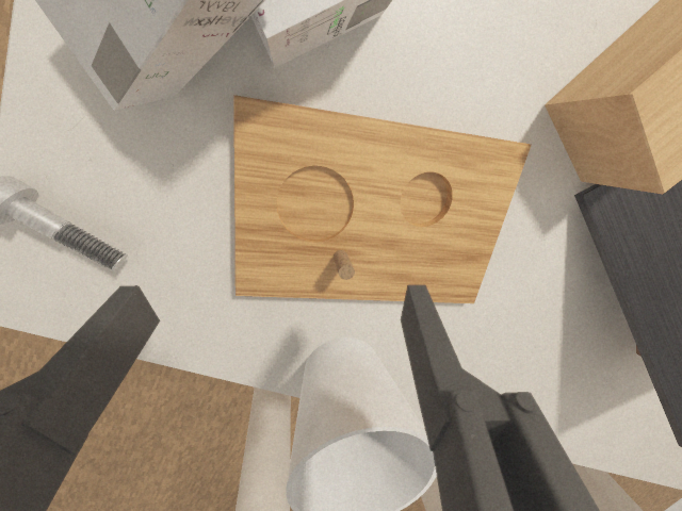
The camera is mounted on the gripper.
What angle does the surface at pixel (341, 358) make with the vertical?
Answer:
9°
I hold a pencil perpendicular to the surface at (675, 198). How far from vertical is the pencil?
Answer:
18°
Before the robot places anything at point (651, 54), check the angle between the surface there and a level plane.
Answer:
90°
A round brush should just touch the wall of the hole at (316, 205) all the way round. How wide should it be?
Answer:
5cm
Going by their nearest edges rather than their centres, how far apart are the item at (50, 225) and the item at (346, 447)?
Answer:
13cm
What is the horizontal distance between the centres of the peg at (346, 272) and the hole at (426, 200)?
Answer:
7cm
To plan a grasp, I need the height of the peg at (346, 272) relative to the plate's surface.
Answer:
2cm
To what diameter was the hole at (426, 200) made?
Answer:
3cm
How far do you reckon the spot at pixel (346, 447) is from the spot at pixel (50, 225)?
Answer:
23cm
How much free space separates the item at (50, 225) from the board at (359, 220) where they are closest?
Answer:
6cm
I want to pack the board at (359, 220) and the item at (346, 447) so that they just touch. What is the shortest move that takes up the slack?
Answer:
4cm
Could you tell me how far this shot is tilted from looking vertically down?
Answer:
25°
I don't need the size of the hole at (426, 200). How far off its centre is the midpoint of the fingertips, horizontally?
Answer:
9cm
